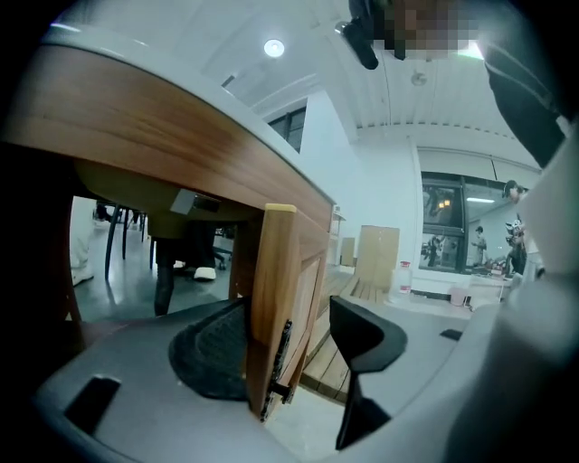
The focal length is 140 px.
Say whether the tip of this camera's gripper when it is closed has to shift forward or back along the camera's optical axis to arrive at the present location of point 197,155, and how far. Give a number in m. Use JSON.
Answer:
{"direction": "back", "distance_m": 0.025}

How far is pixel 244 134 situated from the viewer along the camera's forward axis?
4.48 inches

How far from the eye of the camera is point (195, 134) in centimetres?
7.9

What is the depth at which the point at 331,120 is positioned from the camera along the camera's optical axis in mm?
2586

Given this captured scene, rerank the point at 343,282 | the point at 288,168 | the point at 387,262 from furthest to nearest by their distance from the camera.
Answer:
1. the point at 387,262
2. the point at 343,282
3. the point at 288,168

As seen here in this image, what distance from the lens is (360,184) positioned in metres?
2.19

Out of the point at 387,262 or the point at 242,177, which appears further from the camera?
the point at 387,262

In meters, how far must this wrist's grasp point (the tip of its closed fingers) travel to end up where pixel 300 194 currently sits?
0.15

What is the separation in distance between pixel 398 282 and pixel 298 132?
4.38 m

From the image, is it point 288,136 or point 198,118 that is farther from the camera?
point 288,136

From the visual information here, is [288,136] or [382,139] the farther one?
[288,136]

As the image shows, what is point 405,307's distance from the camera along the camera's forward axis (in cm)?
115.0

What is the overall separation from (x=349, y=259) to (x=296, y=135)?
3.76 m

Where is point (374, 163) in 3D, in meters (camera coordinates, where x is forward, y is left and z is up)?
(2.062, -1.494, 1.182)

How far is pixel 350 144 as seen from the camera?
7.615ft

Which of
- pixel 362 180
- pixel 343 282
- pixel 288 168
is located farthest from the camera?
pixel 362 180

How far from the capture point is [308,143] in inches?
113.98

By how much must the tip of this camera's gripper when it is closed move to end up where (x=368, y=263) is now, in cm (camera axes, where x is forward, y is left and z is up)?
(183.5, -123.2, -49.3)

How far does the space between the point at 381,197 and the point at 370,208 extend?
0.853 ft

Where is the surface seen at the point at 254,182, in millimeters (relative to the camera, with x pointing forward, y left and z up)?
(137, 38, 50)

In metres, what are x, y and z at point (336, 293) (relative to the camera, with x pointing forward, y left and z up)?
(1.098, -0.403, -0.568)

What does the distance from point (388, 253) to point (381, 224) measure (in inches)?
18.59

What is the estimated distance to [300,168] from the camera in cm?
19.5

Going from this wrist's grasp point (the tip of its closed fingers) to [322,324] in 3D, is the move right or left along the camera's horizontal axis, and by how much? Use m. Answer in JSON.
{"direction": "right", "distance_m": 0.166}

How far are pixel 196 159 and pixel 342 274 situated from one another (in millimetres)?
2124

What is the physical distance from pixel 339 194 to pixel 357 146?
1.07 metres

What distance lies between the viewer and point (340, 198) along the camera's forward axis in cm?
237.2
